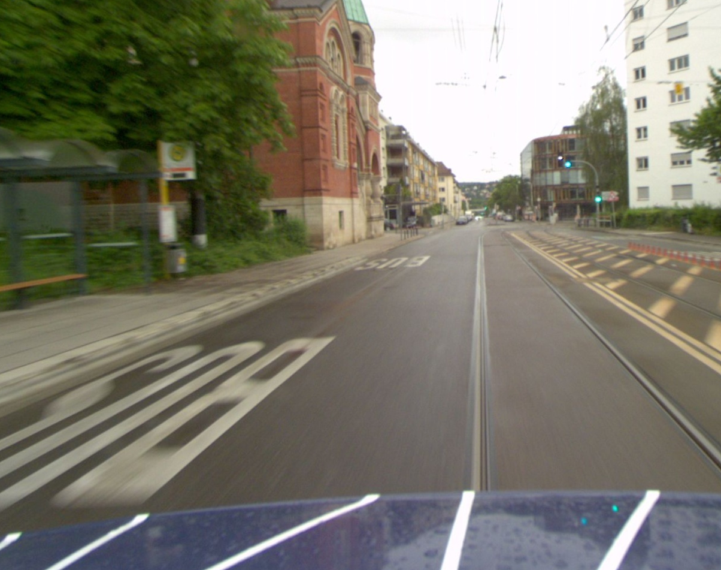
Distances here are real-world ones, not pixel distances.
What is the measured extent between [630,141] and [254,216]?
131ft

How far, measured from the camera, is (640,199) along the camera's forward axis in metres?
45.9

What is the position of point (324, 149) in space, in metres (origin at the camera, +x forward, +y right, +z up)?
(26.56, -1.50, 6.54)

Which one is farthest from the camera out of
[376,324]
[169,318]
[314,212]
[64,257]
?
[314,212]

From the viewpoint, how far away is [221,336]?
360 inches

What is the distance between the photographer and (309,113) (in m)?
25.5

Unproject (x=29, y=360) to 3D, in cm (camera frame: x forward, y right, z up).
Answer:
(760, -380, -83)

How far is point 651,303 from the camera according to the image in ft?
29.1

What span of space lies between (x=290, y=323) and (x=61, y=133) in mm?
7201

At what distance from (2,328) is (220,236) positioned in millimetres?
10692

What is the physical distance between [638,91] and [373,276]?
41.6 m

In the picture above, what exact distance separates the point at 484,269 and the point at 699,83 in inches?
1472

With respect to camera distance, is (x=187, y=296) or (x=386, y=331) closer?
(x=386, y=331)

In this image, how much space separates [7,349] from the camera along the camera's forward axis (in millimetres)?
8301

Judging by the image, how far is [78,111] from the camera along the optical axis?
13.4 metres

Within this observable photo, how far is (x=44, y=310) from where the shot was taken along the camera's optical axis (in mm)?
11378

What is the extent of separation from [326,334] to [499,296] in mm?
3842

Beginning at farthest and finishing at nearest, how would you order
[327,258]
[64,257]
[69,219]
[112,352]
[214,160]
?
[327,258]
[214,160]
[64,257]
[69,219]
[112,352]

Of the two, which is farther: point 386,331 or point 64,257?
point 64,257

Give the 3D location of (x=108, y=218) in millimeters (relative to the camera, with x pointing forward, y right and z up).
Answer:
(28234, -11310, 3293)

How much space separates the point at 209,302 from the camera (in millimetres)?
11477

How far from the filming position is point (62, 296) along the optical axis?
12045 millimetres

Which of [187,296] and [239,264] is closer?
[187,296]
